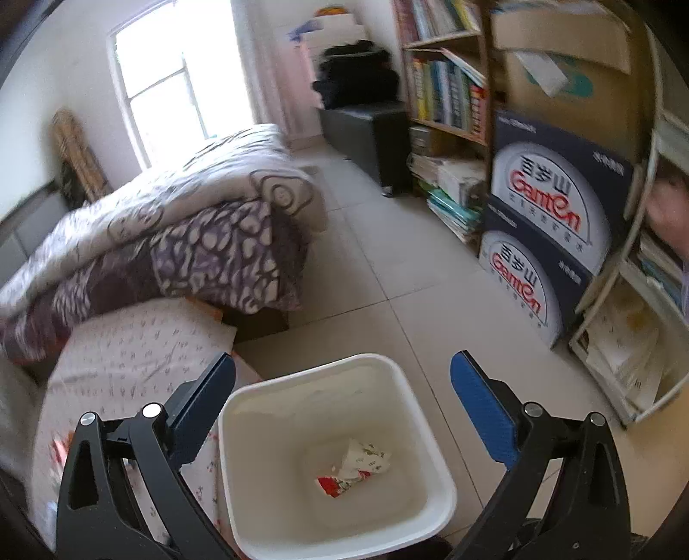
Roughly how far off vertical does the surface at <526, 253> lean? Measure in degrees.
1
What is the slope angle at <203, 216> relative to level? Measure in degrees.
18
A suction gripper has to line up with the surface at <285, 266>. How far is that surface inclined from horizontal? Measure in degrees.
70
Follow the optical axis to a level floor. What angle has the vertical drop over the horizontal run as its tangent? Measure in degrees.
42
